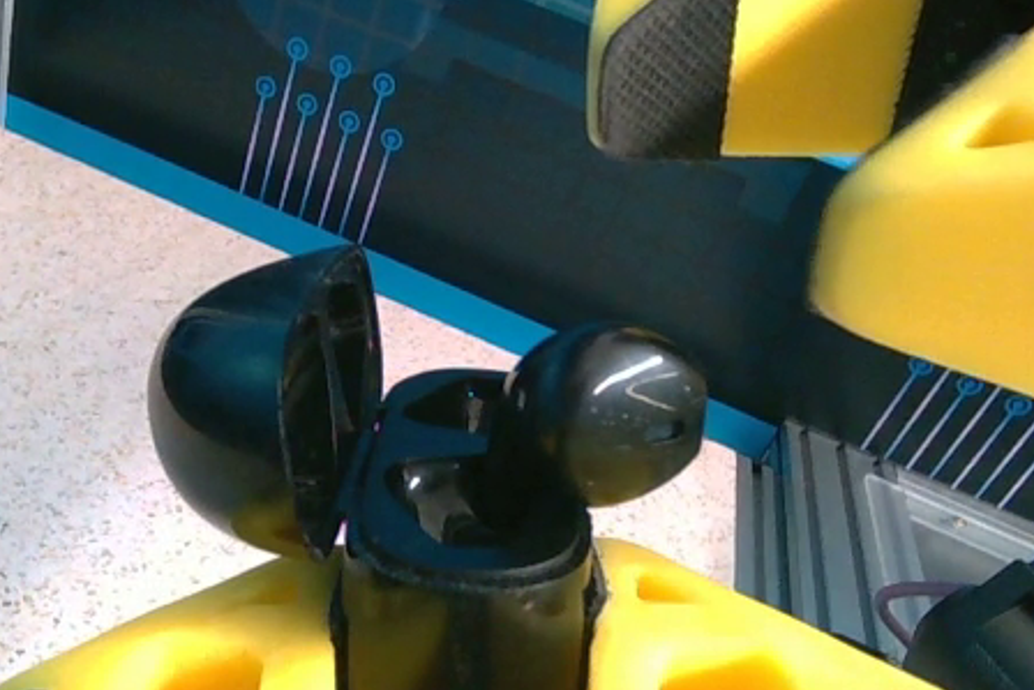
### need width of the black earbud @ (x=601, y=416)
1.8cm

### I want to know how far the lid is from the camera.
7.1cm

